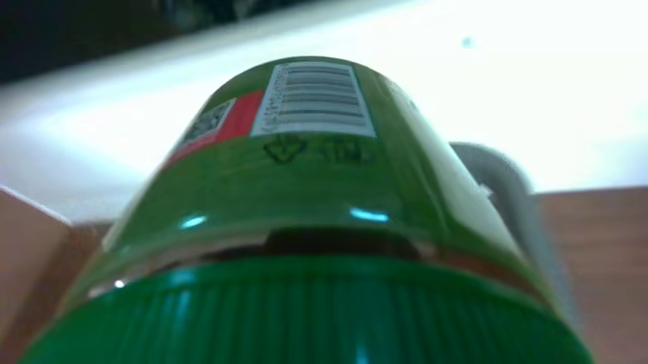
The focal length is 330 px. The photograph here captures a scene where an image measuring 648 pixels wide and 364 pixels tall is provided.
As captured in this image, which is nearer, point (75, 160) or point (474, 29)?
point (474, 29)

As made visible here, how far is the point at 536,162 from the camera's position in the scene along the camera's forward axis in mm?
524

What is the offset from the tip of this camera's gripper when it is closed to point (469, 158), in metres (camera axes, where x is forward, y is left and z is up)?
(0.248, -0.155, 0.059)

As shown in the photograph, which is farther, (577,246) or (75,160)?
(75,160)

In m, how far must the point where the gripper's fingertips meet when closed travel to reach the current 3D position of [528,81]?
0.428

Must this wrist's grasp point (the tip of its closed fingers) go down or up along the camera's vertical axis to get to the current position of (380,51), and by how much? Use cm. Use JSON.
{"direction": "up", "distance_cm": 18.9}

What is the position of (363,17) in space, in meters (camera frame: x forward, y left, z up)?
(0.363, -0.048, 0.181)

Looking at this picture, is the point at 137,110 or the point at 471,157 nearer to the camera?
the point at 471,157

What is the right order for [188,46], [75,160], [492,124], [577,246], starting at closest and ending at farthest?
[188,46]
[492,124]
[577,246]
[75,160]

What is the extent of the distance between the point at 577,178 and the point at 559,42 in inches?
11.41

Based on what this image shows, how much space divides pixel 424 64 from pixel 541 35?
0.122 m

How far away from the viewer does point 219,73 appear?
0.446 metres

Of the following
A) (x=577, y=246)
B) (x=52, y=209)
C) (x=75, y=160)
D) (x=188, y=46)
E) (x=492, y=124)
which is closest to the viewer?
(x=188, y=46)

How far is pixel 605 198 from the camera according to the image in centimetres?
53.8

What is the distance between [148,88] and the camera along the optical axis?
0.482 meters

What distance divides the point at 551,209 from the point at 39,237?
1.187 metres

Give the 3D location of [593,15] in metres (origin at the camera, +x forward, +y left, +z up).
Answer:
(0.329, -0.276, 0.167)

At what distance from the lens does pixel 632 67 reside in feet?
1.217

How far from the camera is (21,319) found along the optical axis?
759mm

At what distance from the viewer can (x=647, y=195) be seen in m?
0.523

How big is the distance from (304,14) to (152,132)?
34.6 centimetres

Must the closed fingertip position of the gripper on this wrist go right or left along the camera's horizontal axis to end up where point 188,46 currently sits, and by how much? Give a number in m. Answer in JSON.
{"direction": "left", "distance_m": 0.176}

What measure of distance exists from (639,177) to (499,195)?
39.9cm

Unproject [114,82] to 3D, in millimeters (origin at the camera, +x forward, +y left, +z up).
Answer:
(480, 304, 145)

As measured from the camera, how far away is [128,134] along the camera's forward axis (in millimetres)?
577

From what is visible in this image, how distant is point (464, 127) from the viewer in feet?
1.563

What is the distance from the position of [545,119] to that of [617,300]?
0.900 ft
